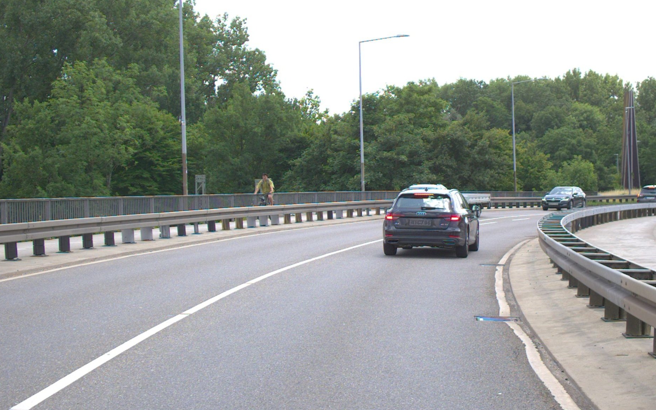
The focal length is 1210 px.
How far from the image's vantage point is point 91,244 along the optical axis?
26678 mm

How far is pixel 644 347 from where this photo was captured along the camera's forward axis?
10.7m

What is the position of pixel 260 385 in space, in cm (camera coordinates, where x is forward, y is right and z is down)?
(917, -51, 136)

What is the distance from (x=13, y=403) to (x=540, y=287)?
34.6 feet

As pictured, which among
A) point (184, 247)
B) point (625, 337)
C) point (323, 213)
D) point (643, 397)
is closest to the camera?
point (643, 397)

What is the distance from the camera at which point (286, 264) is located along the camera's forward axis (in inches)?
881

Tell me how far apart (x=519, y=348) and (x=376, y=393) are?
288cm

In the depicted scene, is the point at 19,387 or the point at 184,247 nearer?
the point at 19,387

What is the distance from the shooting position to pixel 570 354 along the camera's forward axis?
1075 centimetres

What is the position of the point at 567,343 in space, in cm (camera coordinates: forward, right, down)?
(1143, 226, 130)

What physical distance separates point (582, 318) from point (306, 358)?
12.9 ft

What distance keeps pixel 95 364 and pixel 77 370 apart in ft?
1.07

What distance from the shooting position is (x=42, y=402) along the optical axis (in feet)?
27.1

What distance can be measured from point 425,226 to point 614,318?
36.9 feet

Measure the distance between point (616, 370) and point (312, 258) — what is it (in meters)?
14.7

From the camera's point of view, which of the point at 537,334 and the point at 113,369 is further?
the point at 537,334

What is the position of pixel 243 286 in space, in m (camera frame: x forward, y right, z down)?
(17.36, -1.21, 1.17)

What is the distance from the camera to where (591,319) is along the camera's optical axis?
1316 centimetres

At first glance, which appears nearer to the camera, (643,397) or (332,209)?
(643,397)

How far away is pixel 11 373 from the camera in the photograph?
9.55 metres

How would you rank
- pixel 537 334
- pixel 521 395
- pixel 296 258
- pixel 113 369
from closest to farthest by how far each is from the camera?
pixel 521 395 → pixel 113 369 → pixel 537 334 → pixel 296 258

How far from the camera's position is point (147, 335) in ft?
38.8

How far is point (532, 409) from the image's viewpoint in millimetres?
8462
